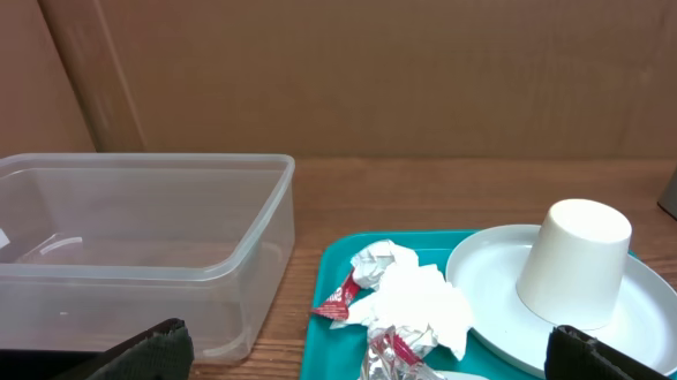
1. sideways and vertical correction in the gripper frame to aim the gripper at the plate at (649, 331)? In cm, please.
22.1 right, then 14.4 down
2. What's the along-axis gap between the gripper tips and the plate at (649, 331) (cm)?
14.9
